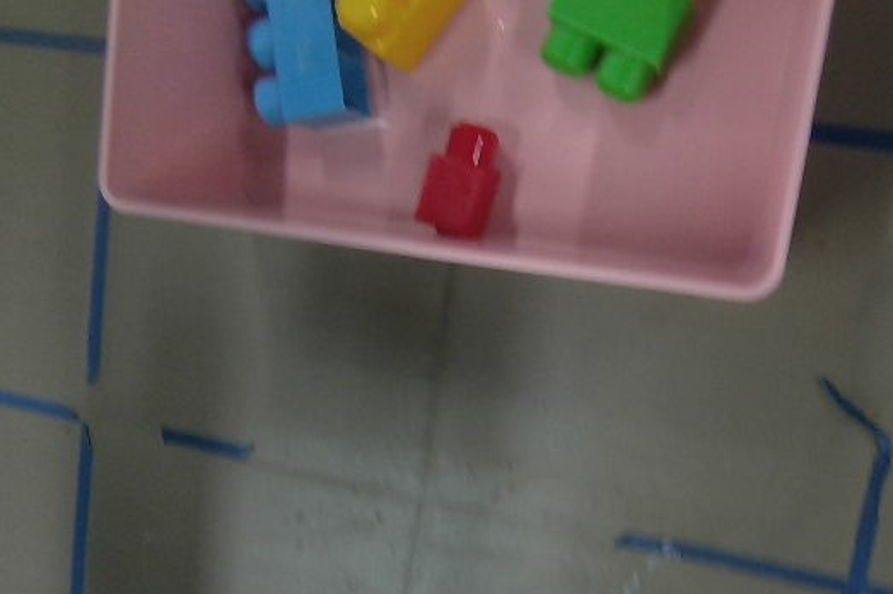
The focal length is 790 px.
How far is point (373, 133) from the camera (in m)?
0.455
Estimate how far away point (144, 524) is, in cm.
52.8
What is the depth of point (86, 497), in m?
0.535
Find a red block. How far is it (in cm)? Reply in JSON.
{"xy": [461, 180], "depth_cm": 42.3}
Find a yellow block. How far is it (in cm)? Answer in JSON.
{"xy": [396, 7], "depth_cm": 39.1}
